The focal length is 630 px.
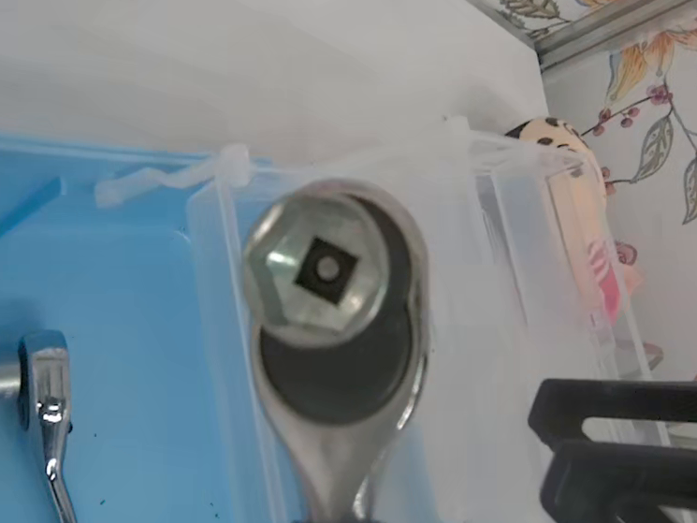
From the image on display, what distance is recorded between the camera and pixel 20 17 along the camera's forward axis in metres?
0.27

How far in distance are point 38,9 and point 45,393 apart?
0.529 feet

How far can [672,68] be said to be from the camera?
695 millimetres

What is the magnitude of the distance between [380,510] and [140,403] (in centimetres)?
14.9

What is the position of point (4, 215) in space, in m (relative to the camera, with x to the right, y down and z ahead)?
(-0.127, -0.017, 0.229)

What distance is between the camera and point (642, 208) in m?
0.70

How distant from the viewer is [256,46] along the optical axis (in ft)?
1.23

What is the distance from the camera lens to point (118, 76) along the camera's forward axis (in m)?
0.30

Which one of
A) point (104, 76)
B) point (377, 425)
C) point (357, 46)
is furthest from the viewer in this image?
point (357, 46)

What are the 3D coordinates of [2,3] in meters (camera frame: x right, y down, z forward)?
(-0.150, -0.105, 0.264)

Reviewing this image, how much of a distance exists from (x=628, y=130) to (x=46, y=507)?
2.264 feet

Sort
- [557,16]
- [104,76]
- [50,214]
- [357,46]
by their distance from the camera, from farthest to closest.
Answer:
[557,16] > [357,46] > [104,76] > [50,214]

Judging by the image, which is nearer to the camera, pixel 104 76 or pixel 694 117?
pixel 104 76

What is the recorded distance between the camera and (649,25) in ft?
2.33

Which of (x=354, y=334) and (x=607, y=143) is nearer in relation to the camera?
(x=354, y=334)

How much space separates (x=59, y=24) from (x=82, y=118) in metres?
0.04

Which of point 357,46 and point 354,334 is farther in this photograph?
point 357,46

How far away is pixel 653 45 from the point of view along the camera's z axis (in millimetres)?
711

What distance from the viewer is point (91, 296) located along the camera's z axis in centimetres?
26.5

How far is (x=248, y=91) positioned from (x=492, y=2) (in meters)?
0.43

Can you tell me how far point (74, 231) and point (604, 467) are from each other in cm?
21.8

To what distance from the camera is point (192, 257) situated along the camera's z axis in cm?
30.5

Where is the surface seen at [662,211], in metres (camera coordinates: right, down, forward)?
(0.342, -0.053, 0.691)
